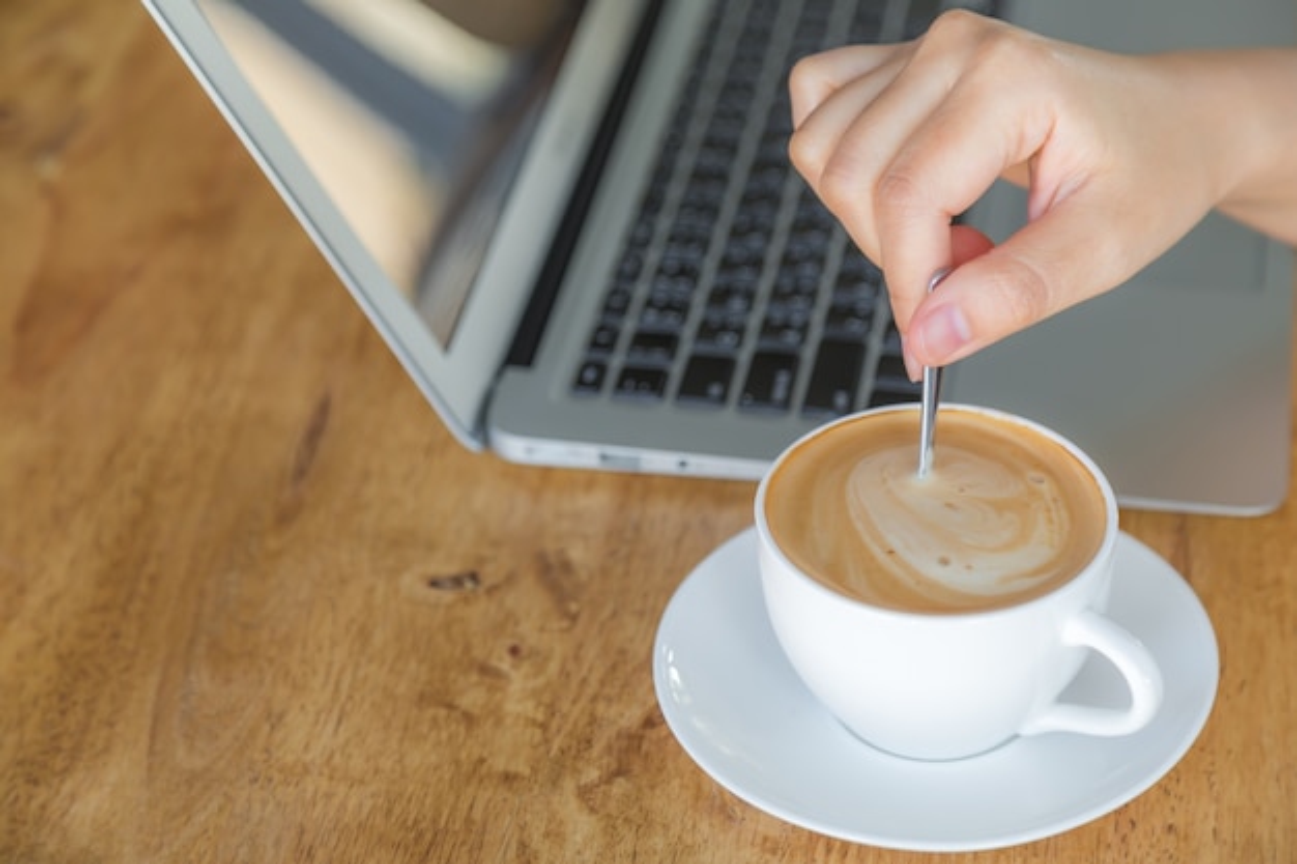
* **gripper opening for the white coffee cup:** 93 mm
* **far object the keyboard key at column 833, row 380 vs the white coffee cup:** the keyboard key
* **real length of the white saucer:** 149 mm
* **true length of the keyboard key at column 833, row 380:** 26 mm
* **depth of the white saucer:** 689 mm
